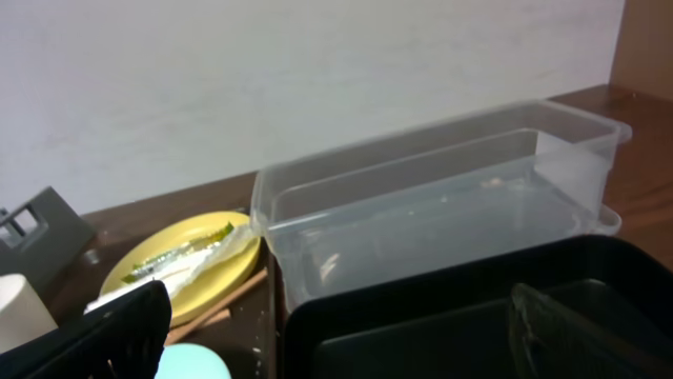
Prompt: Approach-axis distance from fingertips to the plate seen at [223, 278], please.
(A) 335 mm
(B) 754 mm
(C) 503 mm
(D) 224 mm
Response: D

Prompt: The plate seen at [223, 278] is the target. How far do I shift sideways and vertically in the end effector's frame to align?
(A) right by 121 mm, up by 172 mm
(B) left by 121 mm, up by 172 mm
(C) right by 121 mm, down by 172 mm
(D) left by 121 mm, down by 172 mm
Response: D

